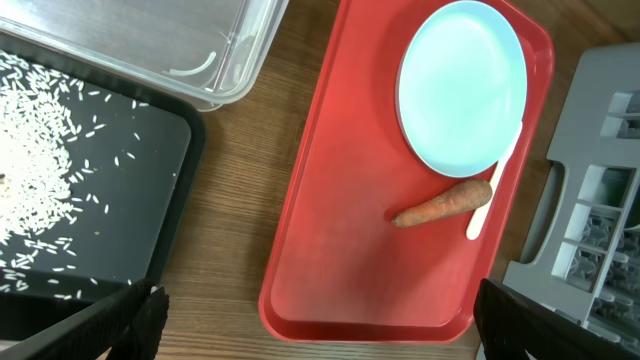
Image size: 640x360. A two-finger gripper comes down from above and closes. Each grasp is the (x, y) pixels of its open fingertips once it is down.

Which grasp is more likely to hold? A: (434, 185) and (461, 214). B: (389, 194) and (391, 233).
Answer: A

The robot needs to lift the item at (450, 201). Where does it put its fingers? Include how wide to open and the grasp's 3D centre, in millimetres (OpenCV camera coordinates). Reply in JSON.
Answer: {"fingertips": [[433, 182], [437, 221]], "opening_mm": 48, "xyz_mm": [132, 25, 370]}

